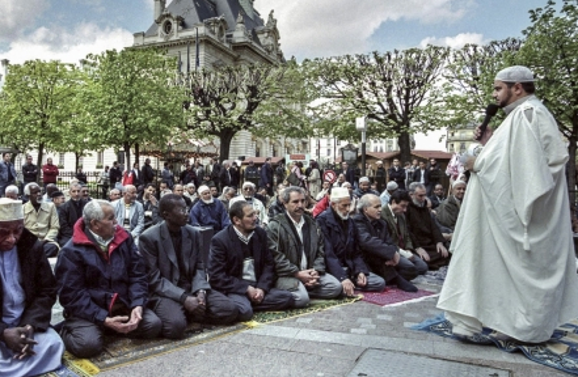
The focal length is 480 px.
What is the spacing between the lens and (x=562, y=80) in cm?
1614

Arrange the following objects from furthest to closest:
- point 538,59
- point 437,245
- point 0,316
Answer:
1. point 538,59
2. point 437,245
3. point 0,316

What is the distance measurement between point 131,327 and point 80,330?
0.41 metres

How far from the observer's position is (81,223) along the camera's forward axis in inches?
167

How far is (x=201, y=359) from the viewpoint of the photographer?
387cm

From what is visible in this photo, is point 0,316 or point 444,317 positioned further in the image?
point 444,317

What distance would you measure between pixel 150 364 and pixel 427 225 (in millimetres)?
5692

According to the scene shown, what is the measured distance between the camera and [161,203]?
4.90 m

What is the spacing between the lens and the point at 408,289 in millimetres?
6539

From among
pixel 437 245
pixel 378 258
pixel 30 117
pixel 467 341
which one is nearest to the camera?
pixel 467 341

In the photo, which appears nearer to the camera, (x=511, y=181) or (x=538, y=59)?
(x=511, y=181)

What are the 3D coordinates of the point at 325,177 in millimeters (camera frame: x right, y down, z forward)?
(1302, -416, 17372)

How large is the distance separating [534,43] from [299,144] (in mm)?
47595

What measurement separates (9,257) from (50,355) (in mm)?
823

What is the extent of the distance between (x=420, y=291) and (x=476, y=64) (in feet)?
82.3

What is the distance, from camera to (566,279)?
4.13 meters

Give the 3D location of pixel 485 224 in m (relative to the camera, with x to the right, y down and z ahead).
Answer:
(1.67, 0.30, 4.26)

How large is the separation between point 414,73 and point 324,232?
26.0 meters

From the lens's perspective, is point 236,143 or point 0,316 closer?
point 0,316

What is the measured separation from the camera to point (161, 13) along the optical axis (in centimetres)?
5378

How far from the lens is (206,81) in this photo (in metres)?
34.9

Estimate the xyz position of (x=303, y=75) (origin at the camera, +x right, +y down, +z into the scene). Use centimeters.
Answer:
(97, -782, 3262)

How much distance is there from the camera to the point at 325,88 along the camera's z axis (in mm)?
32138
